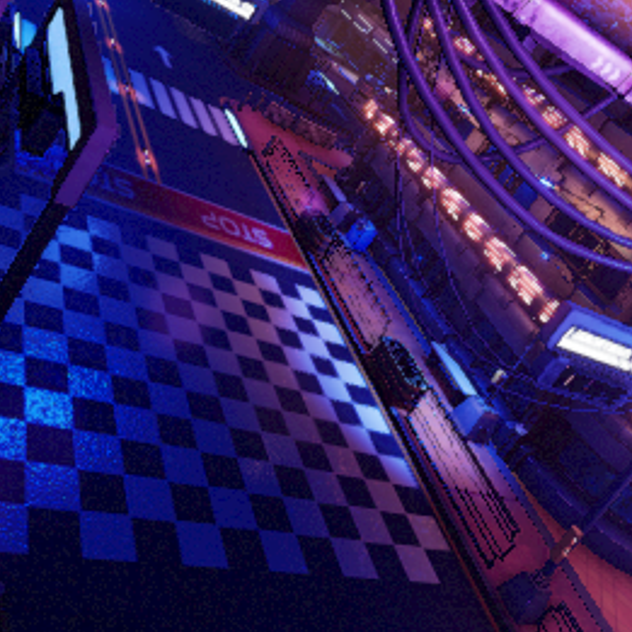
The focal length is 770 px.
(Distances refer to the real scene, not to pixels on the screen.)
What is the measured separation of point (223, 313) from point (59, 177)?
45.8 ft

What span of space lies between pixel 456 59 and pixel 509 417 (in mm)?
19865

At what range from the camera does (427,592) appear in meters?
18.3

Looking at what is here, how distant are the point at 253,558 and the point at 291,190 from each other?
19653 mm

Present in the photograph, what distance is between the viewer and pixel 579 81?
86.0ft

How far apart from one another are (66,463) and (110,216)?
31.5ft

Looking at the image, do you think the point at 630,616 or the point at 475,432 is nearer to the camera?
the point at 630,616

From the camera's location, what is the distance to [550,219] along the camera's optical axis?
25851 millimetres

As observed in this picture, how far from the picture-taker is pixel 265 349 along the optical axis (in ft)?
72.9

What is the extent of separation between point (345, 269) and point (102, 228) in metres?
10.0

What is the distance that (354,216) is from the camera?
32.5 m

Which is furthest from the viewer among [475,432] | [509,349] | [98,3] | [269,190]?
[98,3]

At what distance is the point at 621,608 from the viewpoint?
2178 cm

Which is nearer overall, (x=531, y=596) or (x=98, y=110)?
(x=98, y=110)

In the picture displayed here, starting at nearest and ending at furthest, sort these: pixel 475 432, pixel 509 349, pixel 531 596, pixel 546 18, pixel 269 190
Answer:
pixel 546 18 < pixel 531 596 < pixel 475 432 < pixel 509 349 < pixel 269 190

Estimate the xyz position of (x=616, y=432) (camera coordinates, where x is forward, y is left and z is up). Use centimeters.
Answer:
(2239, -851, -310)

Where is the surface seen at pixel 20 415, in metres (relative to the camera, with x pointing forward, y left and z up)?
(15.62, 5.35, -1.61)

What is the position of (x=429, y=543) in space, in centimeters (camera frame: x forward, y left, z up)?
(1967, -277, -507)

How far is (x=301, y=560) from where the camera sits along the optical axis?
16.9 metres

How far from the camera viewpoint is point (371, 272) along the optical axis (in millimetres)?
30820

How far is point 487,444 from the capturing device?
24.8 m

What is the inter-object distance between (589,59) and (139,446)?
1319cm

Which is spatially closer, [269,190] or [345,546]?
[345,546]
